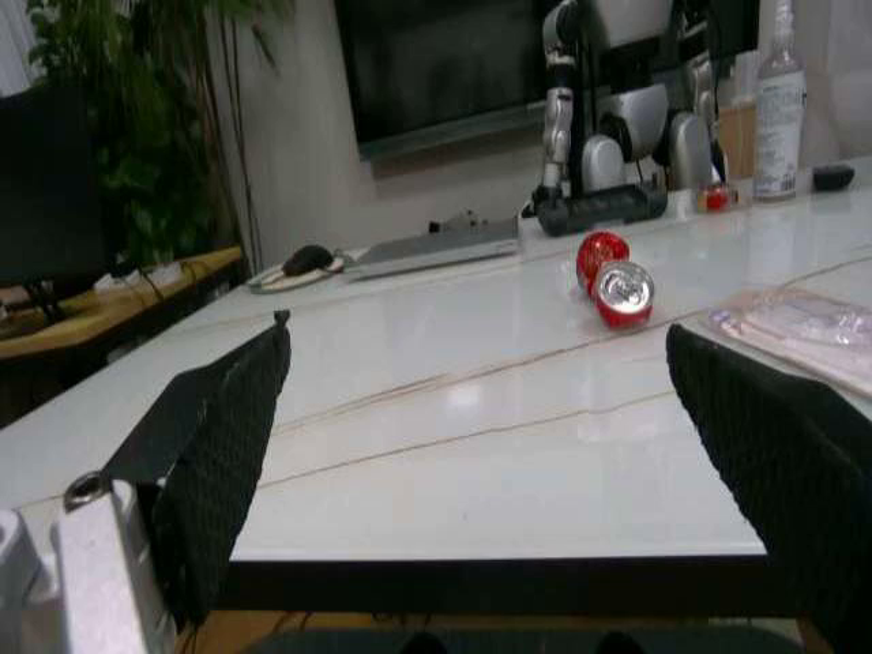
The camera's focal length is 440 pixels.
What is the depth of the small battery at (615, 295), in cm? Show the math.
Real size ≈ 5.3 cm
Opposite edges: (594, 295), (654, 295)
Size in the image = 654 - 594 = 60 px
Distance = focal length · real size / size in the image = 440 · 5.3 / 60 = 38.9 cm
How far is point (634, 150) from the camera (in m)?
1.015
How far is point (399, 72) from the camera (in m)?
2.357
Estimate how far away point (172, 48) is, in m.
2.431
